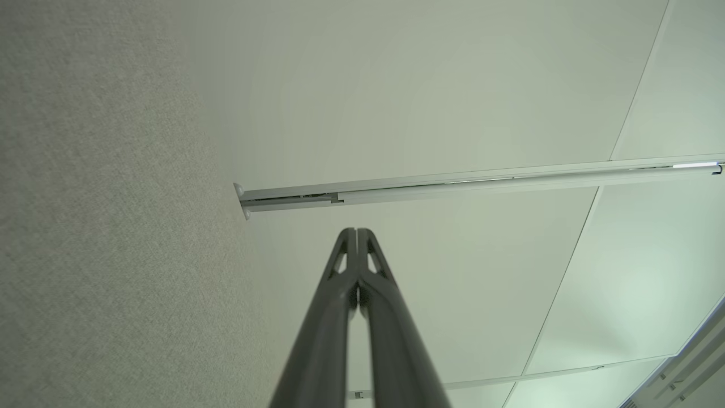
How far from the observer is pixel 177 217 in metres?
0.24

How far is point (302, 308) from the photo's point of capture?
38.71 inches

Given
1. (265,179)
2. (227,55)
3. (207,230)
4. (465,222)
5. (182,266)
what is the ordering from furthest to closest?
1. (465,222)
2. (265,179)
3. (227,55)
4. (207,230)
5. (182,266)

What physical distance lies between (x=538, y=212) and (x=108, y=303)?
99.3 centimetres

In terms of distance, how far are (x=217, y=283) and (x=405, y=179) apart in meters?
0.57

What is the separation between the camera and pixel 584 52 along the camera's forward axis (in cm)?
62.2

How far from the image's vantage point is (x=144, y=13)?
0.23 m

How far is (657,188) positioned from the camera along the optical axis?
84.5 cm

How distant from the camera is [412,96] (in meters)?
0.65

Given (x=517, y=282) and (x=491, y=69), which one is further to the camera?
(x=517, y=282)

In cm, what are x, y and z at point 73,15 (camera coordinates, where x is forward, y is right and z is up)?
(15.5, -17.9, 12.4)

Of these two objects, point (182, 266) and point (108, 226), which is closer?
point (108, 226)

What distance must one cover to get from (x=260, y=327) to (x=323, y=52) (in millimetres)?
553

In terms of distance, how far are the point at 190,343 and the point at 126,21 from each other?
0.27 metres

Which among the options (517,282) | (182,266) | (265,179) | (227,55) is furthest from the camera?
(517,282)

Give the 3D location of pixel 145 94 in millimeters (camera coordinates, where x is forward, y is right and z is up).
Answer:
(218, -179, 100)

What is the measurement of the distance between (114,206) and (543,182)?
0.92 meters

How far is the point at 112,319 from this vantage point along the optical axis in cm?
16.4

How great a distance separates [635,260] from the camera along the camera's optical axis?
101.1 centimetres

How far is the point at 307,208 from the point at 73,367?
25.77 inches

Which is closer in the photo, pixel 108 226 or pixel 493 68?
pixel 108 226

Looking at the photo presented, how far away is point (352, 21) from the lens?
1.835 ft

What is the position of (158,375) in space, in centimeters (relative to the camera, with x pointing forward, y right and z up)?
(19.6, -15.2, -11.8)
